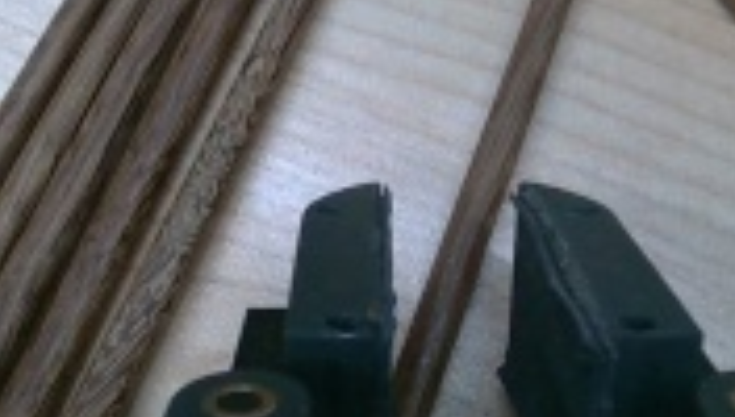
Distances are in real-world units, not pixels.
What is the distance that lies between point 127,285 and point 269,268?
0.019 meters

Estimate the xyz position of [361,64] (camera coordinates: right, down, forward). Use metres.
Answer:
(-0.001, -0.021, 0.131)

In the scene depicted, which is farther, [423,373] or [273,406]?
[423,373]

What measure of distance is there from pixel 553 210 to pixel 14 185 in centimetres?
7.4

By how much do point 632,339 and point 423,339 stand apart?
48 millimetres

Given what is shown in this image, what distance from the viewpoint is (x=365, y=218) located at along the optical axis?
90 millimetres

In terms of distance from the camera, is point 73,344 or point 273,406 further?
point 73,344

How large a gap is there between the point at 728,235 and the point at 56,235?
8.9 centimetres

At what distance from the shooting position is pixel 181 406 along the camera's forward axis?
68 millimetres

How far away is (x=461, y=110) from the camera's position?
5.04 inches

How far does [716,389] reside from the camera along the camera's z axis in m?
0.069

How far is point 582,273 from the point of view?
7.9 cm

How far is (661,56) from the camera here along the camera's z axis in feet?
0.422

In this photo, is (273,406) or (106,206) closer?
(273,406)

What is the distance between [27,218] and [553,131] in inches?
2.88

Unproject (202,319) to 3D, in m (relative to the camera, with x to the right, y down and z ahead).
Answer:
(-0.022, 0.015, 0.121)

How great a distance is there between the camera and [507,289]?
4.71 inches

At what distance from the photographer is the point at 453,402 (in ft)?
0.379

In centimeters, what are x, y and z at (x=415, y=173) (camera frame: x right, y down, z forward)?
(0.7, -0.5, 12.5)

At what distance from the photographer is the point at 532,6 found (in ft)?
0.431

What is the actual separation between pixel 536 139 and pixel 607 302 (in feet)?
0.178
